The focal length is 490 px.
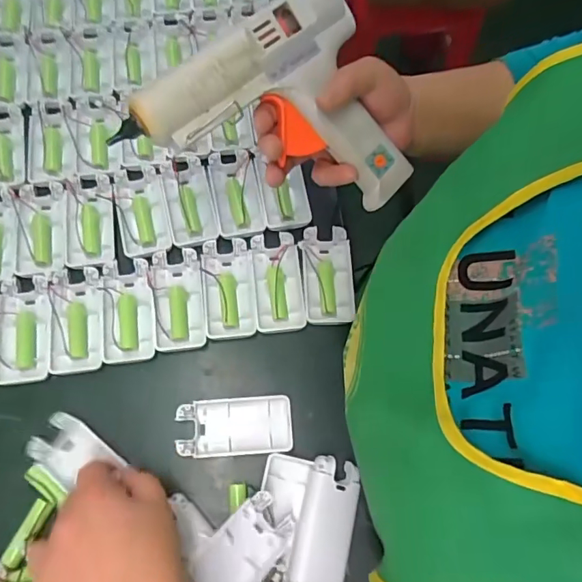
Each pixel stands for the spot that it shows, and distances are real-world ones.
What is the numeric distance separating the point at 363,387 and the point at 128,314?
0.227m

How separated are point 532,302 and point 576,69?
13.0 cm

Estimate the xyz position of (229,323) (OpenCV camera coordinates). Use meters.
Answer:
(-0.055, 0.029, 0.441)

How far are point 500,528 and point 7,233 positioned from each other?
0.461 metres

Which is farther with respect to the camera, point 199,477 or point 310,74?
point 199,477

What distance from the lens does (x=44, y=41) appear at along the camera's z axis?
0.546 meters

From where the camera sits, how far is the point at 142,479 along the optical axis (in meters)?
0.356

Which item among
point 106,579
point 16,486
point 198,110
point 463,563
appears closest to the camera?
point 463,563

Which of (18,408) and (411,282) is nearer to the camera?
(411,282)

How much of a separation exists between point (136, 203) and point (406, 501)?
0.354m

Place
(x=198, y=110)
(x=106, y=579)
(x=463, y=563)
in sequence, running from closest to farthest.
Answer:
1. (x=463, y=563)
2. (x=106, y=579)
3. (x=198, y=110)

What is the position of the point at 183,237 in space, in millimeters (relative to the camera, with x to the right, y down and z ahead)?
(-104, -51, 468)

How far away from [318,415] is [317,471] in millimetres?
51

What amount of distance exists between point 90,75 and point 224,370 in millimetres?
354

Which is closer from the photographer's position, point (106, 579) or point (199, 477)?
point (106, 579)

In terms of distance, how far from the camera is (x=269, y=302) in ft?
1.502

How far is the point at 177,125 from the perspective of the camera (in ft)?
1.070

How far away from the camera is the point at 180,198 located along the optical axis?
18.79 inches

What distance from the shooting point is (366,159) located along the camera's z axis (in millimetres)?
374

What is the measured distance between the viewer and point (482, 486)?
0.246 metres

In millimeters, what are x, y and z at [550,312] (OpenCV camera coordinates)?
(125, 10, 242)

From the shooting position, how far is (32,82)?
0.512m

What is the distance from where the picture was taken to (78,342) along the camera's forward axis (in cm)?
42.8
